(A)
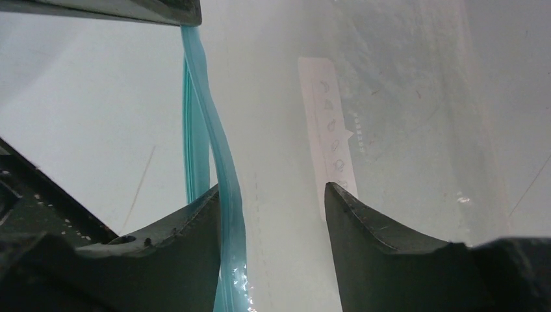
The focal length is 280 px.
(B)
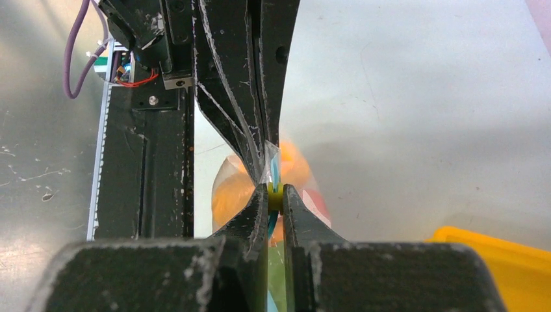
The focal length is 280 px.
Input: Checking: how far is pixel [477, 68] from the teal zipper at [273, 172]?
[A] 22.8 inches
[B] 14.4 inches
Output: A
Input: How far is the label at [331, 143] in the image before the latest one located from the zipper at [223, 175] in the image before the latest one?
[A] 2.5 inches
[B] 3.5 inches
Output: B
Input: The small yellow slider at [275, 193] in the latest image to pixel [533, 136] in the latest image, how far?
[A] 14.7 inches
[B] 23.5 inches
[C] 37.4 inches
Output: B
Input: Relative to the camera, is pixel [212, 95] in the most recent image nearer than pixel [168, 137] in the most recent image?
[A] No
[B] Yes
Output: B
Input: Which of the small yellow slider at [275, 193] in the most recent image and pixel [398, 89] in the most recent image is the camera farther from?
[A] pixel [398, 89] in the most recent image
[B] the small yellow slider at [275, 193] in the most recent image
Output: A
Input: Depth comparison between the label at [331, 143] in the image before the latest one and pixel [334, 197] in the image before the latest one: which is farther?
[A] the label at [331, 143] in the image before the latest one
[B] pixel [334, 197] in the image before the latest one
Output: A
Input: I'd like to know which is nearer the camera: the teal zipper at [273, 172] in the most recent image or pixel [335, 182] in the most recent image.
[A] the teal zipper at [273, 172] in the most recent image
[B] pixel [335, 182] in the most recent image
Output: A
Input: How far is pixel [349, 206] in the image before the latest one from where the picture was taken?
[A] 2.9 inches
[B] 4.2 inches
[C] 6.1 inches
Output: B
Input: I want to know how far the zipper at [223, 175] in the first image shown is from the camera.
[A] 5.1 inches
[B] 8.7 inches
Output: B
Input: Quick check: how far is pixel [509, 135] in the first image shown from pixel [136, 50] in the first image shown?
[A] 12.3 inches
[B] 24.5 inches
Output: A
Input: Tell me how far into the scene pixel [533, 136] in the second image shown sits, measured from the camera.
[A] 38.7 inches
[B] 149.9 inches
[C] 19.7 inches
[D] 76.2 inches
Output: C
